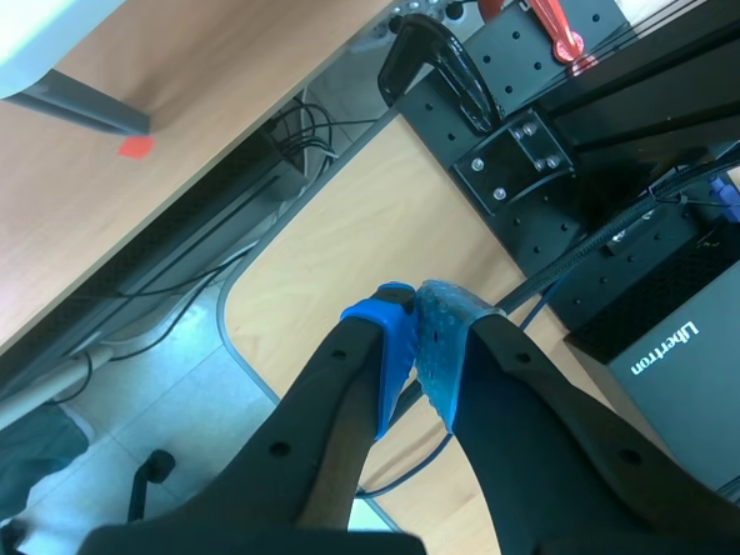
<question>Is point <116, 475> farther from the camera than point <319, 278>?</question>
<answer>Yes</answer>
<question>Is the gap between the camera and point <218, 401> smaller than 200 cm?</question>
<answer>Yes</answer>
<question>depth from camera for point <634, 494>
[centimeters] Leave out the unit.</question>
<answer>6.0</answer>
